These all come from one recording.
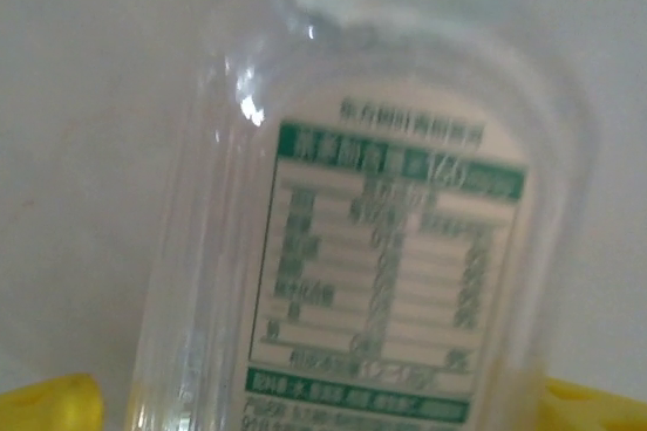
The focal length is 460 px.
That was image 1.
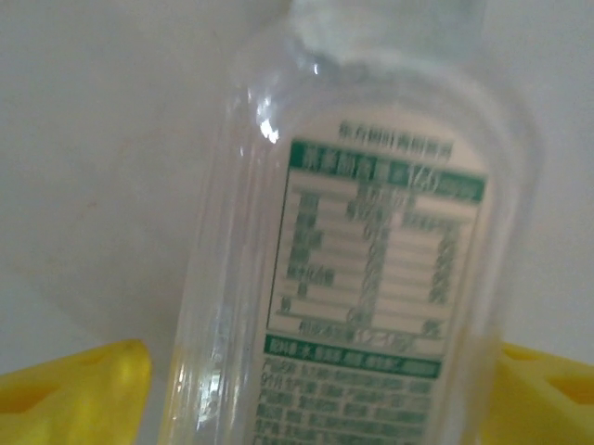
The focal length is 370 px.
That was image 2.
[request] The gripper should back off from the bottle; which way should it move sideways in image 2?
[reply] left
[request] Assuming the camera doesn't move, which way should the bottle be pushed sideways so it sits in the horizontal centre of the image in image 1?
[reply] left
